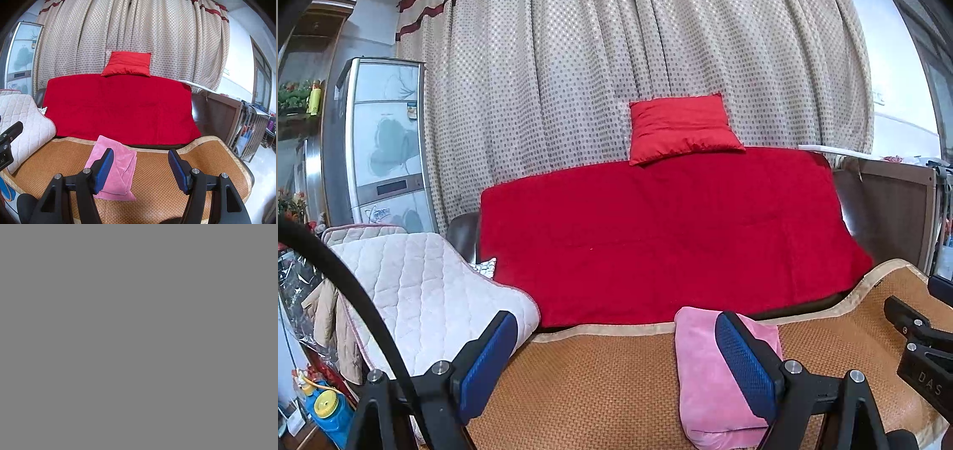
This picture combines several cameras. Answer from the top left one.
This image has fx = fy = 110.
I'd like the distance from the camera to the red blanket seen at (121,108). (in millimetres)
734 mm
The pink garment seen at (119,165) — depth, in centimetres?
38.3 cm
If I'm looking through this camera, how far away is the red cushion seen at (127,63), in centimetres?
80.1 cm
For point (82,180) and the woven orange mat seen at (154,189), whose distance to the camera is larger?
The woven orange mat seen at (154,189)
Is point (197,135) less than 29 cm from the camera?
No
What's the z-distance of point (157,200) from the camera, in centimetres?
32.2 cm
